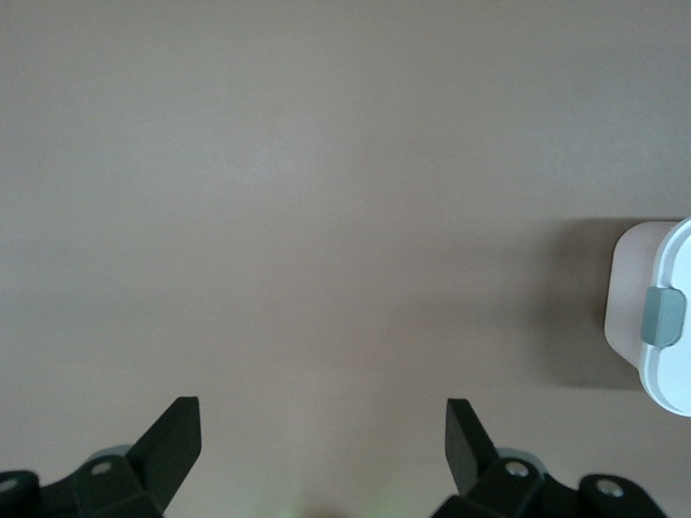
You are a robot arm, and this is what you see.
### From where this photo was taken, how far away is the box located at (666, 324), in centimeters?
The camera is 45.3 cm from the box located at (666, 324).

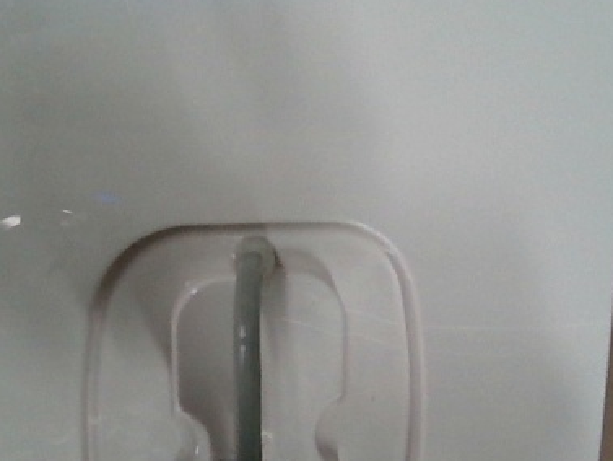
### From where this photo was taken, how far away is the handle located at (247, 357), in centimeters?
The camera is 16.9 cm from the handle located at (247, 357).

